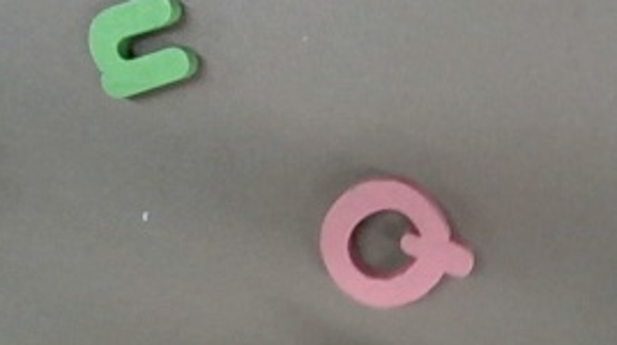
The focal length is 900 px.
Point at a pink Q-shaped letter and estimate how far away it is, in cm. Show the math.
Pixel: (429, 244)
Edge pixels: (329, 271), (445, 214)
Apparent size = √((445 − 329)² + (271 − 214)²) = 129 px
Physical size ≈ 3.3 cm
Distance from the camera = focal length × physical size / apparent size = 900 × 3.3 / 129 = 23.0 cm
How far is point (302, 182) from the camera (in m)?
0.235
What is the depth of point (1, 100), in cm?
23.9
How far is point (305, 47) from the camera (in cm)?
23.3
